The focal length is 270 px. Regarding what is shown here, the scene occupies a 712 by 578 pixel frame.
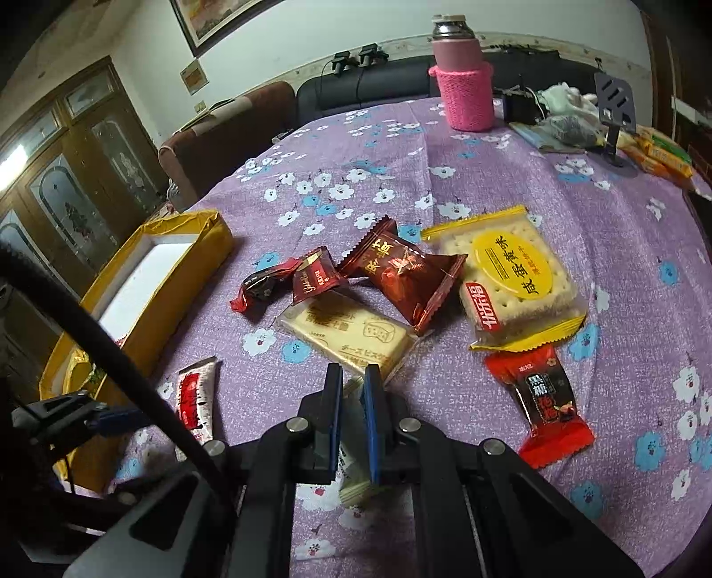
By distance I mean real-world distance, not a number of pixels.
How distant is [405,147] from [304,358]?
0.969 ft

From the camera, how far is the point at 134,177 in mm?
2020

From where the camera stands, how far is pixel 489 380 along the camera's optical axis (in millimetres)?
116

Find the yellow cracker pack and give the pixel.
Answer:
(511, 279)

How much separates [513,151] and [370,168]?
165 mm

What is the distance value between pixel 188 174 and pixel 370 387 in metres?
1.35

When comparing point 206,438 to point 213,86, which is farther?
point 213,86

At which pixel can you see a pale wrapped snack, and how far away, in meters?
(353, 482), 0.097 meters

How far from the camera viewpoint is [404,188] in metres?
0.23

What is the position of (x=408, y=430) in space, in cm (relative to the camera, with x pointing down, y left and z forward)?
(3.9, -1.7, 7.4)

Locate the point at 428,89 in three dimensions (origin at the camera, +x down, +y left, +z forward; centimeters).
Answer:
(-97.8, -35.2, 95.3)

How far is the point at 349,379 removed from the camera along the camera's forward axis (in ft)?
0.45

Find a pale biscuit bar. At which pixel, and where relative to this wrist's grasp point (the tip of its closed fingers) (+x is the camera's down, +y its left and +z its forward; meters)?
(351, 335), offset (-0.018, 0.002, 0.017)

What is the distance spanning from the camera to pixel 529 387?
0.308 feet

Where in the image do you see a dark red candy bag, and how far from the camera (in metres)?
[402,277], 0.140 metres

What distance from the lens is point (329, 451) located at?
2.71 inches

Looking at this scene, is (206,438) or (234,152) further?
(234,152)

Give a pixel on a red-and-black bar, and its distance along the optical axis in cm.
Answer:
[549,402], 8.6 cm

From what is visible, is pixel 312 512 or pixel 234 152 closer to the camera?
pixel 312 512

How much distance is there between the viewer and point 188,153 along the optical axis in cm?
96.6

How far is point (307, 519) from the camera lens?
0.10 meters
